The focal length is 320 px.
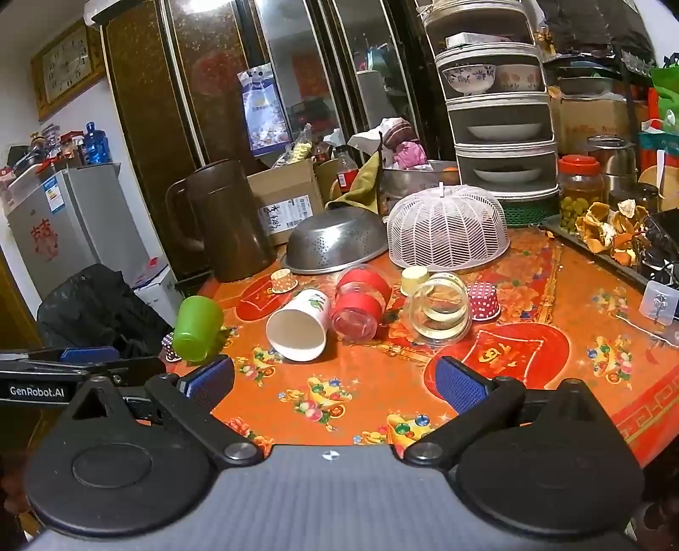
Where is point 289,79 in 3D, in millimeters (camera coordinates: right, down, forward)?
(-171, -771, 1005)

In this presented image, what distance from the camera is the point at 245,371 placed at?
14.73 inches

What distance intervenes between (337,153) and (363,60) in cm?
60.6

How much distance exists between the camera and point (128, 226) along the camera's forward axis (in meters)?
1.486

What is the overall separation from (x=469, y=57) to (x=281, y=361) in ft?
1.894

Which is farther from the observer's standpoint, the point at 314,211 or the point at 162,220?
the point at 162,220

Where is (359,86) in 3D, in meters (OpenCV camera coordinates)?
(0.097, -0.764, 1.053)

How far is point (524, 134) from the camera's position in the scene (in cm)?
47.3

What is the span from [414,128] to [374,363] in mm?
1116

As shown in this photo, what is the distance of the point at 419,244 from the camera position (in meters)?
0.459

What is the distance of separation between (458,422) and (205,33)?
54.97 inches

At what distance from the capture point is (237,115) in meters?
1.038

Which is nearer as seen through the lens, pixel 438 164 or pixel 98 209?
pixel 438 164

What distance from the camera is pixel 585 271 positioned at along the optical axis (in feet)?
1.146

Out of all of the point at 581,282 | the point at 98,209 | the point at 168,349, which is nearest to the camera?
the point at 581,282

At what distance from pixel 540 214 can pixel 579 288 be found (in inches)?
9.24

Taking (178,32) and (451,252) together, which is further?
(178,32)

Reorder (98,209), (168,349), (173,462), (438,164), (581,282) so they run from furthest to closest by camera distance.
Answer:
1. (98,209)
2. (438,164)
3. (168,349)
4. (581,282)
5. (173,462)

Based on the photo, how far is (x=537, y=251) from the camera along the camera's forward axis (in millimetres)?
437

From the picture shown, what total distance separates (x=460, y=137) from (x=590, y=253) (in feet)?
1.173

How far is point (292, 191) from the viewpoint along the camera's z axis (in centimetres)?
73.8

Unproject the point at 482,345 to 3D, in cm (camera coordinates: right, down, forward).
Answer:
(15.7, 6.7, 30.7)

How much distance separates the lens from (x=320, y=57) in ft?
3.252
